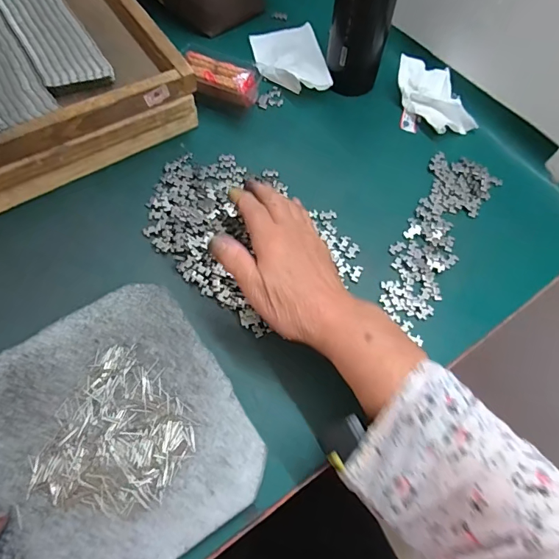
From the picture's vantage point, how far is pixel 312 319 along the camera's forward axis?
315 mm

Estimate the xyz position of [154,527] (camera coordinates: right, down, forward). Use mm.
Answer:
(-88, 175, 308)

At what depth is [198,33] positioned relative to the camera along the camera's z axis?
0.564m

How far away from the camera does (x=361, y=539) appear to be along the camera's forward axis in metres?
0.496

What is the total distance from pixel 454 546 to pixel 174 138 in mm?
451

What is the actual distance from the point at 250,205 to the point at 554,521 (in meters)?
0.290

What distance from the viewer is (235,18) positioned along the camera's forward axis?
57.5 centimetres

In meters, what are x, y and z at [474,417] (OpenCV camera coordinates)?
(0.122, 0.087, 0.273)

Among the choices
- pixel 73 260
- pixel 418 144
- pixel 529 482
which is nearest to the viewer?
pixel 529 482

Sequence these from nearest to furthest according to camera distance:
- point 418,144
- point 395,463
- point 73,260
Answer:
point 395,463 → point 73,260 → point 418,144

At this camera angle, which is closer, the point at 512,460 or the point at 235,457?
the point at 512,460

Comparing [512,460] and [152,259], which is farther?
[152,259]

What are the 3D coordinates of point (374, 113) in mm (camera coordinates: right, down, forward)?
(117, -203, 526)

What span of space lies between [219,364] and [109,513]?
0.426 feet

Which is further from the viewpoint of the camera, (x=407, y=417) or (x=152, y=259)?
(x=152, y=259)

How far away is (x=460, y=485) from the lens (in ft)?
0.844

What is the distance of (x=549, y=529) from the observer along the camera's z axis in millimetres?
232

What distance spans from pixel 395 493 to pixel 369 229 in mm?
251

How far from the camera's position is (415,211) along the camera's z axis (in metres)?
0.455

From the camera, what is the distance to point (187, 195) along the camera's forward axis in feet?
1.451

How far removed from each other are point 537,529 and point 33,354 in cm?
37.2

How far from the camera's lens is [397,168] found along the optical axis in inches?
19.16

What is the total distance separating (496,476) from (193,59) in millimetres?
472
